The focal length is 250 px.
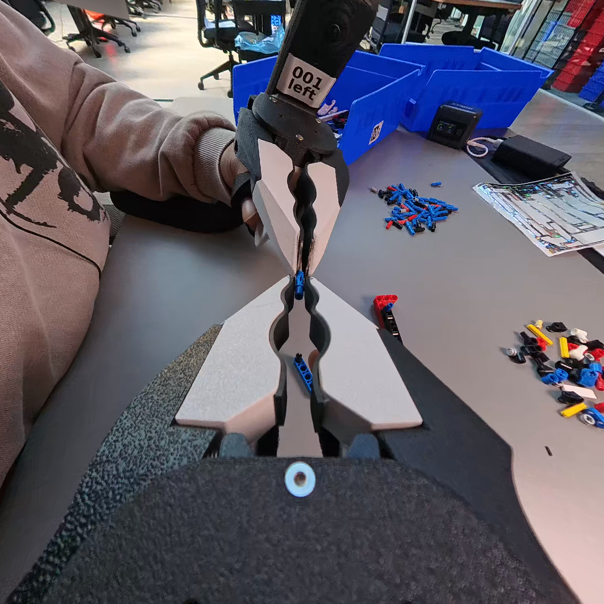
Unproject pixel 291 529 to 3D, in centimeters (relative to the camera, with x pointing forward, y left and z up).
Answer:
(4.3, 0.2, -3.9)

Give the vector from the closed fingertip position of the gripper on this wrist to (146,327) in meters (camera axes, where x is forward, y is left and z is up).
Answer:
(0.079, 0.142, -0.037)

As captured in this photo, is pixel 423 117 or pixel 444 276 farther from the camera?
pixel 423 117

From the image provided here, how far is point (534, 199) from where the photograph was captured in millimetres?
402

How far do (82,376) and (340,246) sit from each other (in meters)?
0.279

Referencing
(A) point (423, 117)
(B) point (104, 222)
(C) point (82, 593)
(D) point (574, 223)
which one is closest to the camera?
(C) point (82, 593)

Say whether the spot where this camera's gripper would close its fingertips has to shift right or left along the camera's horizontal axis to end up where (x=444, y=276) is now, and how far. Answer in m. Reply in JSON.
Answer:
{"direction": "right", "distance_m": 0.163}

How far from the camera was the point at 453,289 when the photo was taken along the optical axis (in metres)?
0.281

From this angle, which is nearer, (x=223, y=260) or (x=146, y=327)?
(x=146, y=327)

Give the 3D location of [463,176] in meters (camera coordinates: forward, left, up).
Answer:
(0.438, -0.278, 0.217)

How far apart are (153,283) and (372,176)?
0.363 m

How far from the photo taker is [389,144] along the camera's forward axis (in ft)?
1.637

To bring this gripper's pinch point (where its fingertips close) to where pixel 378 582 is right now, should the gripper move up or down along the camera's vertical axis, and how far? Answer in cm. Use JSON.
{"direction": "down", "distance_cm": 5.7}

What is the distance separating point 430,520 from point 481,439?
2.6 centimetres

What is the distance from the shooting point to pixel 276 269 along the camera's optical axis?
0.931 ft

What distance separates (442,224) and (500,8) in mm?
3505

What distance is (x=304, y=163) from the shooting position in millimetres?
209

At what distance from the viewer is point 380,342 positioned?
0.088m

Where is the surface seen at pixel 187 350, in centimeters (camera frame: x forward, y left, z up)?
(8.4, 3.8, -1.6)

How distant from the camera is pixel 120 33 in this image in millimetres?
3672

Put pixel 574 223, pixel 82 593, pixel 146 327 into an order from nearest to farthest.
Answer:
1. pixel 82 593
2. pixel 146 327
3. pixel 574 223

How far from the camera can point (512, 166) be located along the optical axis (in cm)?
47.0

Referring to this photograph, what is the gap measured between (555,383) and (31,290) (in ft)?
1.370

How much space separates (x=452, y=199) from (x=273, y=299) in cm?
40.5

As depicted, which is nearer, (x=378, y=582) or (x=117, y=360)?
(x=378, y=582)

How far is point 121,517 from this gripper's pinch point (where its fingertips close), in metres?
0.124

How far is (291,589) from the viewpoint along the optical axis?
38mm
